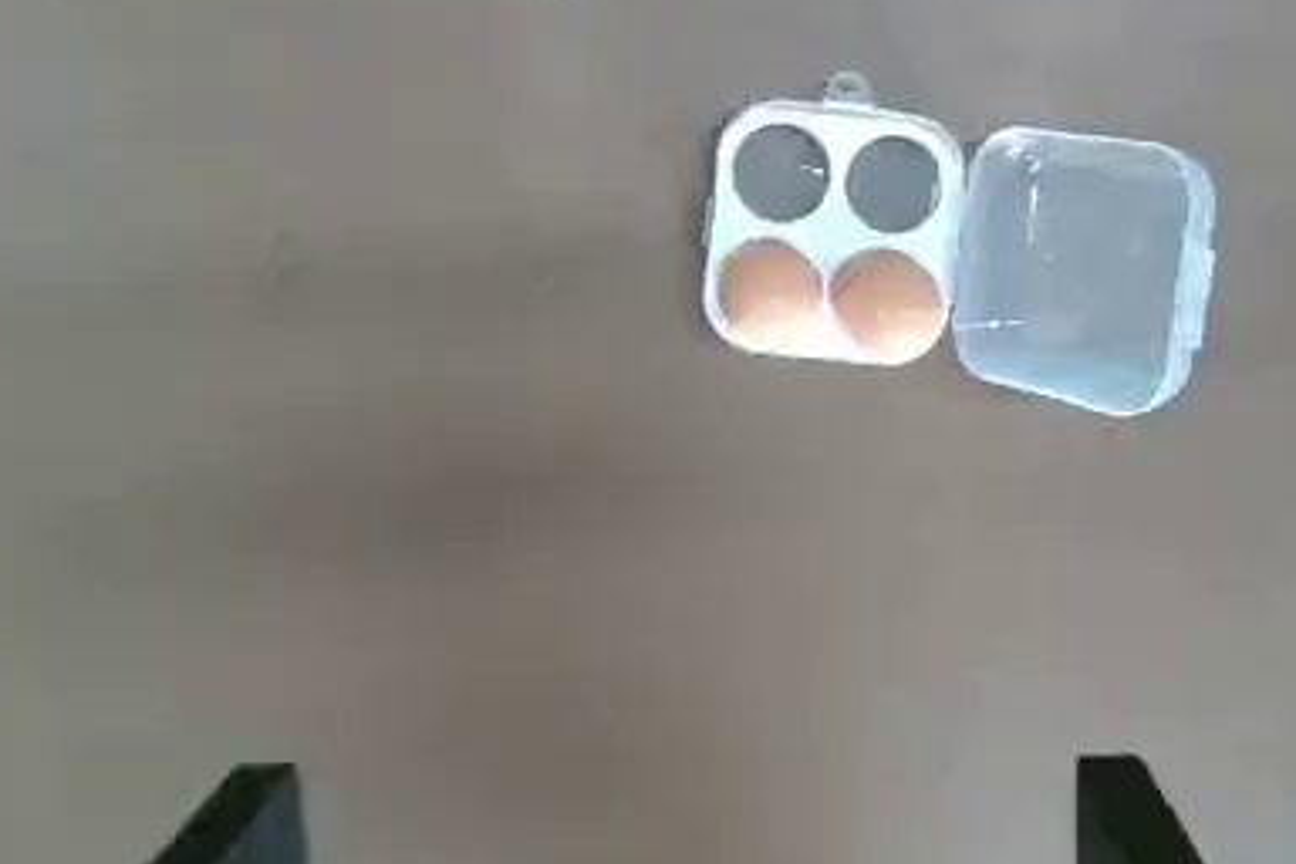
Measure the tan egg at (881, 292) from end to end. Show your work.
True size ≈ 4.7 cm
Opposite edges: (859, 258), (922, 354)
Apparent size = √((922 - 859)² + (354 - 258)²) = 115 px
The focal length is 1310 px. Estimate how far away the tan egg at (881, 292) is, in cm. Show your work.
Depth = focal length × true size / apparent size = 1310 × 4.7 / 115 = 53.5 cm
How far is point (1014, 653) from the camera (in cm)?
60.3
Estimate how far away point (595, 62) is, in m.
0.562
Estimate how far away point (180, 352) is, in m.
0.577
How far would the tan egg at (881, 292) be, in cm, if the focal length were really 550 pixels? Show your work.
Depth = focal length × true size / apparent size = 550 × 4.7 / 115 = 22.5 cm
